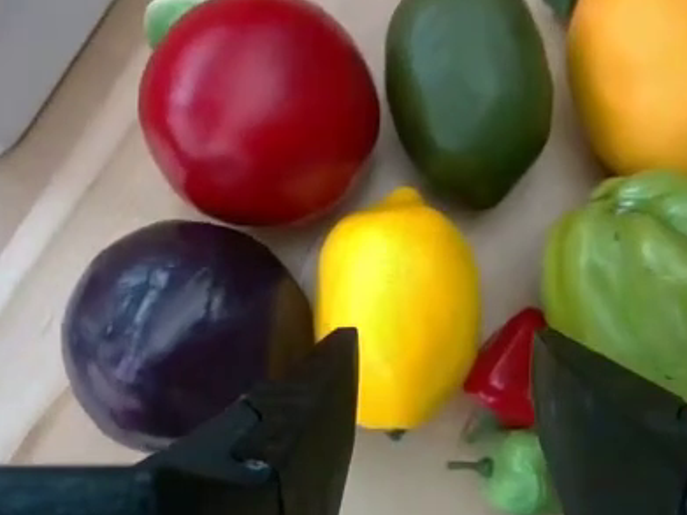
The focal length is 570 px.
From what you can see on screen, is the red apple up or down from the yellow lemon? up
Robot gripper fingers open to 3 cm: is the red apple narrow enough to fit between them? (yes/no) no
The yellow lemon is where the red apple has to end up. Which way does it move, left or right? right
